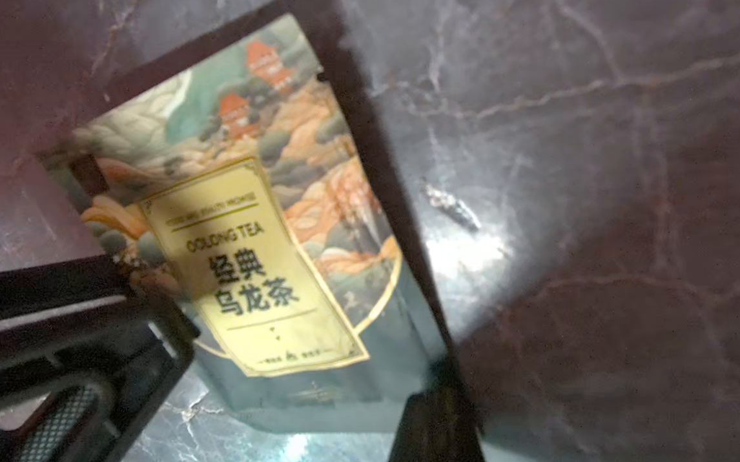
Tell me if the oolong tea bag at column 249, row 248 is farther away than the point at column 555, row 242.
yes
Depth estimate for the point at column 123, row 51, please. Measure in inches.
about 4.3 inches
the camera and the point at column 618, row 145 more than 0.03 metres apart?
yes
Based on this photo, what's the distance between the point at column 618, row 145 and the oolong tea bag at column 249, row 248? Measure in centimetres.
about 7.6 centimetres
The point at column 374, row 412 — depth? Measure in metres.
about 0.111 metres
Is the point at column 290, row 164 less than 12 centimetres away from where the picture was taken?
yes
